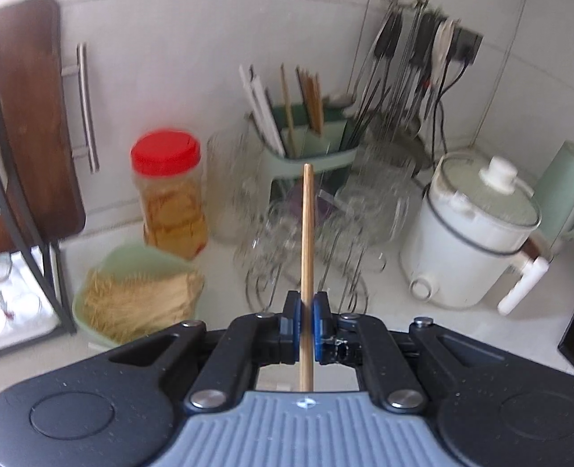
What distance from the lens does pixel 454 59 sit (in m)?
0.637

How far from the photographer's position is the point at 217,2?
0.350 m

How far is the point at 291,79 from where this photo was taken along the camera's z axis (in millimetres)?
491

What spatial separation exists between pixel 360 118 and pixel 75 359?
53.7 cm

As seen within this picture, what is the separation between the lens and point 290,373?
36.9 centimetres

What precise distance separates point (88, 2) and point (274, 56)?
281 millimetres

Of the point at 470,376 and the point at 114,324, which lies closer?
the point at 470,376

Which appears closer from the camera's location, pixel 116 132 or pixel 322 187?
pixel 116 132

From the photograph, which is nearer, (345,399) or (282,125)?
(345,399)

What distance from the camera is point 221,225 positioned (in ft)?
1.599

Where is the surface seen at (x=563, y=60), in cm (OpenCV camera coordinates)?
(76.9, -48.4, 59.7)

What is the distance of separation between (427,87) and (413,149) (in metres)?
0.118

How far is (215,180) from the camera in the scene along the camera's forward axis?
0.444m

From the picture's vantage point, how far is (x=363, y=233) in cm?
44.1

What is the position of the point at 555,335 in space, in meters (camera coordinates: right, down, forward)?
(0.477, 0.190, 0.435)

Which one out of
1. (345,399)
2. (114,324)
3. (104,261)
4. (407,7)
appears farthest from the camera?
(407,7)

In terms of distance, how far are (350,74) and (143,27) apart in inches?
14.28

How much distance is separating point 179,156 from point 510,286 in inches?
23.11

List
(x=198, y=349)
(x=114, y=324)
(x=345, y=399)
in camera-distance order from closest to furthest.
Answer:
1. (x=345, y=399)
2. (x=198, y=349)
3. (x=114, y=324)

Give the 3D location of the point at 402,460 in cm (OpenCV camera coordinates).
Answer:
(1.9, 3.9, 4.5)

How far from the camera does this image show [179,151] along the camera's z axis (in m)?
0.382

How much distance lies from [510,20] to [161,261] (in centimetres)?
104.1

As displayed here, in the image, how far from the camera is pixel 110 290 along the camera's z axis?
0.344 meters
